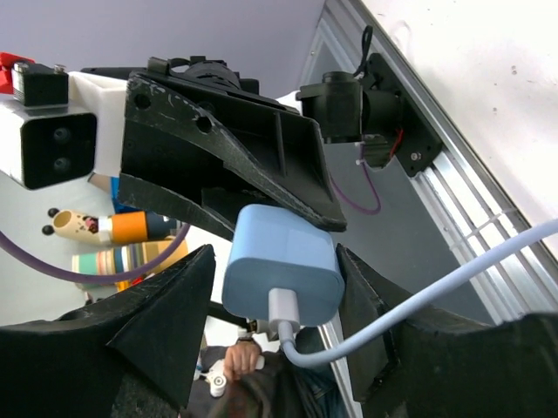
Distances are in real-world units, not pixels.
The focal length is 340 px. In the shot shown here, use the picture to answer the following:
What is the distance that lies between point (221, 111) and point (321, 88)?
26.4cm

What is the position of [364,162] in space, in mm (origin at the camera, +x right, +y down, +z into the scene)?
(135, -77, 588)

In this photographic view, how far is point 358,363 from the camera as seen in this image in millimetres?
96

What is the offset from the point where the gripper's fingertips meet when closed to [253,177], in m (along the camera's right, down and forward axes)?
(-0.009, -0.032, 0.006)

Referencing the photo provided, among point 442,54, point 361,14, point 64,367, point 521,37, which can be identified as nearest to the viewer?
point 64,367

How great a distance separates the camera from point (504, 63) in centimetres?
34.9

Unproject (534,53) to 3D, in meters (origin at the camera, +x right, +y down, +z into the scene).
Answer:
(0.236, -0.146, 0.322)

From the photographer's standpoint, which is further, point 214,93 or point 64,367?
point 214,93

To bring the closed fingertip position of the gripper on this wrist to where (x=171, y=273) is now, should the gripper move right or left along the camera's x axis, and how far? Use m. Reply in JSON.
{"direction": "left", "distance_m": 0.031}

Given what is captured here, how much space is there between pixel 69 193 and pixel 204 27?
2526 mm

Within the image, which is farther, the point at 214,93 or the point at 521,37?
the point at 521,37

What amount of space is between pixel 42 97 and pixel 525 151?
1.310ft

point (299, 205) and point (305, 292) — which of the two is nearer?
point (305, 292)

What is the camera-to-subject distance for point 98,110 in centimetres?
18.7

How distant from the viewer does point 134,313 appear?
75mm

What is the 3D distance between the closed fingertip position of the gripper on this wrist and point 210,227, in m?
0.050

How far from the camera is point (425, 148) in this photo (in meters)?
0.448

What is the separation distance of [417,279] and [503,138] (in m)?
0.232

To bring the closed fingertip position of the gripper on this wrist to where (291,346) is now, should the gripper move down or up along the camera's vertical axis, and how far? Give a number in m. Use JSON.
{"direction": "down", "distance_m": 0.022}

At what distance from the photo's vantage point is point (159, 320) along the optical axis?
0.086 m

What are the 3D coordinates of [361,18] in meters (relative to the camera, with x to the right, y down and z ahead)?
(0.122, -0.305, 0.550)

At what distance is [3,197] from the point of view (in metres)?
2.450

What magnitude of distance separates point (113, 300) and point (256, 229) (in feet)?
0.194

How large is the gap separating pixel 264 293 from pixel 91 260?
2613 millimetres

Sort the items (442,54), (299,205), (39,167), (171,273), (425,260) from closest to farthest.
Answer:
(171,273)
(299,205)
(39,167)
(442,54)
(425,260)

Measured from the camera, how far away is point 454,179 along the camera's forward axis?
1.384 feet

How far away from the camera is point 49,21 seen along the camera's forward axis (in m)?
0.535
